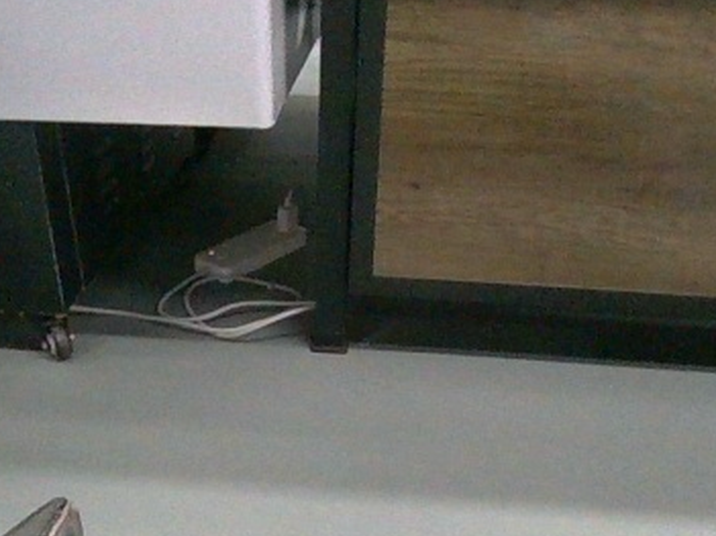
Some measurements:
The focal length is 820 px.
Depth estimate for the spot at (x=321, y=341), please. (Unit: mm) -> 1142 mm
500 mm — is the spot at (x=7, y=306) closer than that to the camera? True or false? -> False
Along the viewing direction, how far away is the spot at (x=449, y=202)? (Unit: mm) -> 1050 mm
